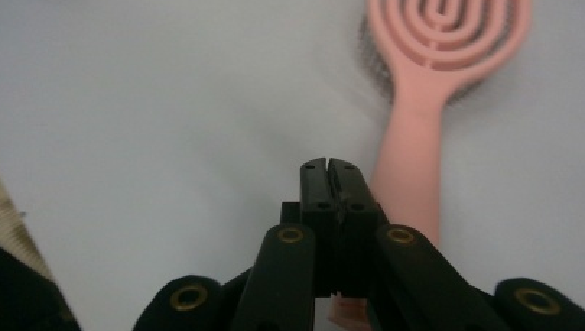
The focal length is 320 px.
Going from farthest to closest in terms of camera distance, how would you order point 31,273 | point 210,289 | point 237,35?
point 237,35, point 31,273, point 210,289

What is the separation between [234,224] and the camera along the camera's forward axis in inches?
5.02

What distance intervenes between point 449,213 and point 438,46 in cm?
7.3

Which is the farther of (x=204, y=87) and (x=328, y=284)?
(x=204, y=87)

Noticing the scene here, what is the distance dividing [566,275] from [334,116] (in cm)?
11.3

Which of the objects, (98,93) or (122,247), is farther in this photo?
(98,93)

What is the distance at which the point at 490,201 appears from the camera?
13.3 centimetres

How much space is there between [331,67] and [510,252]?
0.118 meters

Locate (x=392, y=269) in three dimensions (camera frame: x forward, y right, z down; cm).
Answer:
(6.1, 1.9, 2.0)

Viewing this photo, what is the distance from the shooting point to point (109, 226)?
0.127 m

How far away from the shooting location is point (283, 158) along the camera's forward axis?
14.2 cm

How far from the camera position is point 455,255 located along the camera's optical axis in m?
0.122

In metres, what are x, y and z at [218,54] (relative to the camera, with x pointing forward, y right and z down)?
(0.172, -0.040, -0.061)

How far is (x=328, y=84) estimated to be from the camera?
16.3 cm

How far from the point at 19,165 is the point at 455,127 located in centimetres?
20.1

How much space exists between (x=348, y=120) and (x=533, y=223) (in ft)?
0.293

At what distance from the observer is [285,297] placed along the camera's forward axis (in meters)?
0.053

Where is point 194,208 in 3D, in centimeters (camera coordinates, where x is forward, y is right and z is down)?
(13.1, -4.1, 1.8)

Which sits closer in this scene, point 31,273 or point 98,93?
point 31,273

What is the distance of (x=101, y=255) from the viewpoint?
12.1 centimetres

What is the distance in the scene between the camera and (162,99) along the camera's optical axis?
6.19 inches

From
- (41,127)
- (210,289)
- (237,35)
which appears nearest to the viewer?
(210,289)

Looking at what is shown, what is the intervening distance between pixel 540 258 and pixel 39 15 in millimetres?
283
